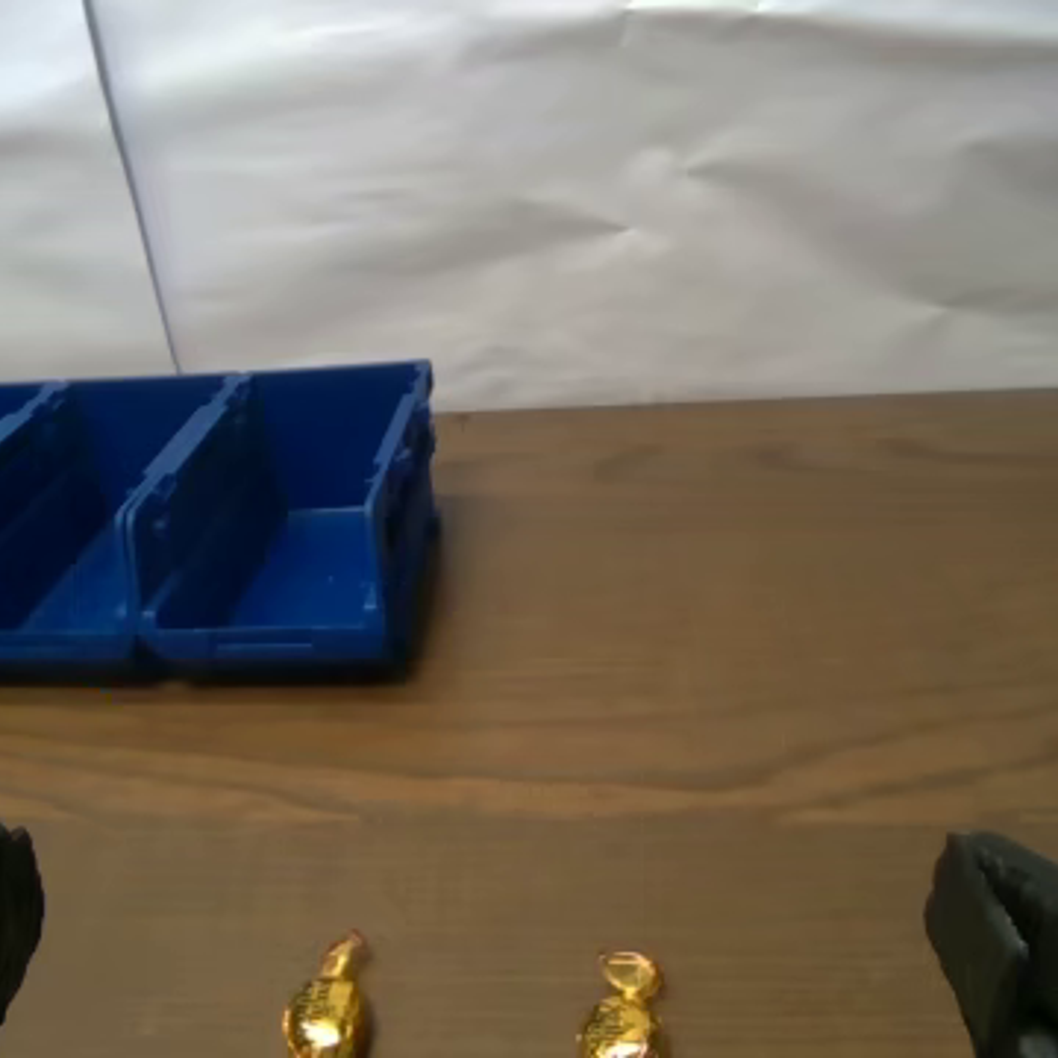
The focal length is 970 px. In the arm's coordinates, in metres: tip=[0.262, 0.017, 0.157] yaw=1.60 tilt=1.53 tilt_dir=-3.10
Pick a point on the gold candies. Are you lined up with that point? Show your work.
Gold candies: pixel (330, 1003)
Where the gripper would land if it went straight down: below the image
Offset right in the image ~ -0.062 m
Offset up in the image ~ 0.086 m
Image right, in the arm's axes = (cos(yaw), sin(yaw)) = (cos(1.60), sin(1.60)) = (-0.029, 1.000)
Image up, in the arm's axes = (-sin(yaw), cos(yaw)) = (-1.000, -0.029)
Move = offset right * image right + offset up * image up = -0.062 * (-0.029, 1.000) + 0.086 * (-1.000, -0.029) = (-0.084, -0.064) m
Goal = tip + move = (0.262, 0.017) + (-0.084, -0.064) = (0.178, -0.047) m
Length of the move = sqrt((-0.084)**2 + (-0.064)**2) = 0.106 m
Lined up (within 0.02 m)? 0.106 >= 0.02, so no
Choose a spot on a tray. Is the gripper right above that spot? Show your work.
Tray: pixel (77, 530)
Where the gripper would land if it went straight down: below the image
Offset right in the image ~ -0.237 m
Offset up in the image ~ 0.350 m
Image right, in the arm's axes = (cos(yaw), sin(yaw)) = (cos(1.60), sin(1.60)) = (-0.029, 1.000)
Image up, in the arm's axes = (-sin(yaw), cos(yaw)) = (-1.000, -0.029)
Move = offset right * image right + offset up * image up = -0.237 * (-0.029, 1.000) + 0.350 * (-1.000, -0.029) = (-0.343, -0.247) m
Goal = tip + move = (0.262, 0.017) + (-0.343, -0.247) = (-0.081, -0.230) m
Length of the move = sqrt((-0.343)**2 + (-0.247)**2) = 0.423 m
Lined up (within 0.02 m)? 0.423 >= 0.02, so no
